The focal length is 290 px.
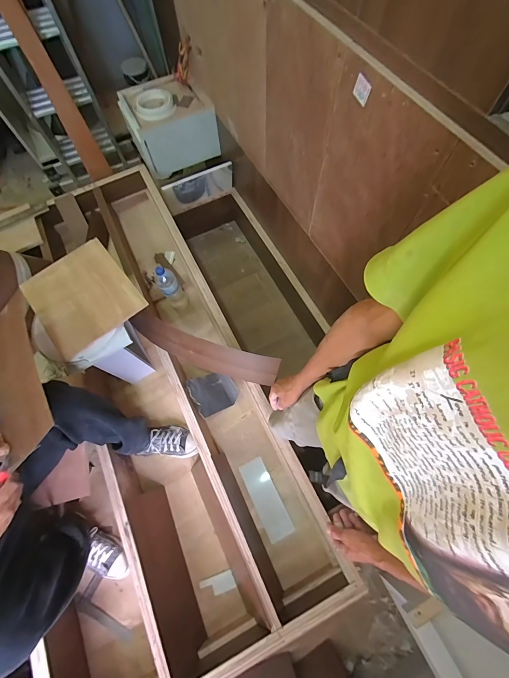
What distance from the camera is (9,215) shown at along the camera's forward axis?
4.331 feet

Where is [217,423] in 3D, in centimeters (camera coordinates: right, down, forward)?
(-14.3, 33.1, 114.2)

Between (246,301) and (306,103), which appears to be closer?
(306,103)

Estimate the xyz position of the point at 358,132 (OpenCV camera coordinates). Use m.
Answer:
(0.237, -0.469, 0.667)

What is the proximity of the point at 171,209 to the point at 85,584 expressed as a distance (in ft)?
5.303

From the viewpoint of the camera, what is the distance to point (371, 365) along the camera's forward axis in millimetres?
414

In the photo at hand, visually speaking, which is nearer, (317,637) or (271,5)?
(271,5)

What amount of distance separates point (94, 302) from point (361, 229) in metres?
0.831

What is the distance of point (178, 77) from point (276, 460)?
1778 millimetres

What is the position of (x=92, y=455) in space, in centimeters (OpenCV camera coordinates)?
(-61.7, 44.2, 111.8)

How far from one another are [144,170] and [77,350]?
95.4 centimetres

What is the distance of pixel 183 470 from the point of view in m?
1.096

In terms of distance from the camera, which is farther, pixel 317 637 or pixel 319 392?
pixel 317 637

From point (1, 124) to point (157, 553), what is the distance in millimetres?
2515

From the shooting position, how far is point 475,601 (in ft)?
0.797

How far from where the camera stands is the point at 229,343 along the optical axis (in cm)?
110.3

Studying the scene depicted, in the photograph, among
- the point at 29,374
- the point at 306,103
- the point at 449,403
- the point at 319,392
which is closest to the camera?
the point at 449,403

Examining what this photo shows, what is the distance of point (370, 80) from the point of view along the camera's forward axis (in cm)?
58.3

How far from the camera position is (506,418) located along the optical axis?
0.178 m

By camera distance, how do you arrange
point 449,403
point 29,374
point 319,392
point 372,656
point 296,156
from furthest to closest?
point 372,656, point 296,156, point 29,374, point 319,392, point 449,403

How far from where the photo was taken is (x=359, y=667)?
1057 mm

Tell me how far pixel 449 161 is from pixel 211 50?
115.0cm

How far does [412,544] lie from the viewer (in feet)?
0.983
